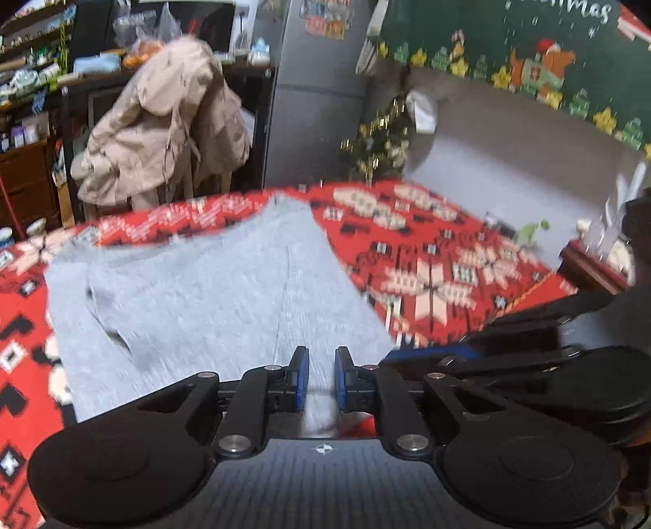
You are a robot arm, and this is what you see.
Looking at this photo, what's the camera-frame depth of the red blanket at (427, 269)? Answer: 309 mm.
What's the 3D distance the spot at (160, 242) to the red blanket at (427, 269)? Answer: 280 mm.
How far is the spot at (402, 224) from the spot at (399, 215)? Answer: 28 mm.
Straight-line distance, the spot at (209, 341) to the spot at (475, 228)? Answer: 425 mm.
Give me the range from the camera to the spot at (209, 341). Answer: 170 mm.
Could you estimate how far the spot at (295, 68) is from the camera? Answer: 1119 mm.
